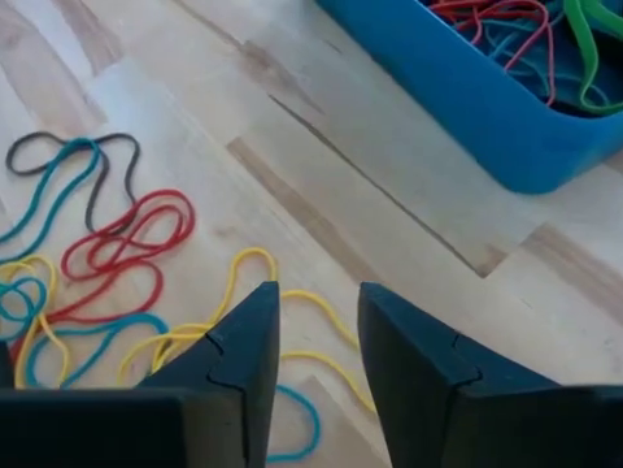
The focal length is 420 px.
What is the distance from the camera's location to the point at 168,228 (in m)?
0.234

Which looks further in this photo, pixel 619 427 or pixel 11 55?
pixel 11 55

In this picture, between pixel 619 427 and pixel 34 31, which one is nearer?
pixel 619 427

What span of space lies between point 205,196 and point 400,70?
5.21 inches

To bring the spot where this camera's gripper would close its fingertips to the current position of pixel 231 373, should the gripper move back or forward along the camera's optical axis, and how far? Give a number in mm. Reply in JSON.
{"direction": "back", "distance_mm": 48}

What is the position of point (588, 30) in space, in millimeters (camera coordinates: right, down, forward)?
(144, -106, 228)

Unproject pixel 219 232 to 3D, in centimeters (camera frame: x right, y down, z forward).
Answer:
(-5.0, -0.1, 22.9)

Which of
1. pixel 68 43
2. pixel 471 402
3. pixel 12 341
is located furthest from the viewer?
pixel 68 43

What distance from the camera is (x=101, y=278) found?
226 mm

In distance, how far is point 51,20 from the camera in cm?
34.0

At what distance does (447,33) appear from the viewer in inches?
7.14

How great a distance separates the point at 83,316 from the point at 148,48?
0.661 feet

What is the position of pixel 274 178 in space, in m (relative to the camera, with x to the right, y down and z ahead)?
(-0.021, -0.031, 0.240)

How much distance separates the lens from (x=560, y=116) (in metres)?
0.154

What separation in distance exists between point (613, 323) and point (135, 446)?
0.207m

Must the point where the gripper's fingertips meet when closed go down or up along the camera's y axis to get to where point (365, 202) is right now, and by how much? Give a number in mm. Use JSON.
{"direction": "up", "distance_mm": 35}

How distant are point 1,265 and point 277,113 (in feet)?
0.612

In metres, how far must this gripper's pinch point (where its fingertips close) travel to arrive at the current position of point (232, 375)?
0.051

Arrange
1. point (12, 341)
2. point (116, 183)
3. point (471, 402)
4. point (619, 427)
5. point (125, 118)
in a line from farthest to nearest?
point (125, 118) > point (116, 183) > point (12, 341) > point (471, 402) > point (619, 427)

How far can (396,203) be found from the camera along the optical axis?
22.3cm

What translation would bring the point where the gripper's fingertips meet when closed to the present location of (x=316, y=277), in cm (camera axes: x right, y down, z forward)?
(-0.2, 0.3, 10.1)

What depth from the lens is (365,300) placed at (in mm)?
102

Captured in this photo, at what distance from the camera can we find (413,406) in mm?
76

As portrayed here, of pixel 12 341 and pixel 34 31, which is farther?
pixel 34 31

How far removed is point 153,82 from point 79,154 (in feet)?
0.232

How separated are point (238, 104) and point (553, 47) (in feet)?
0.602

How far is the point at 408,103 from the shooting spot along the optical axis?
251 millimetres
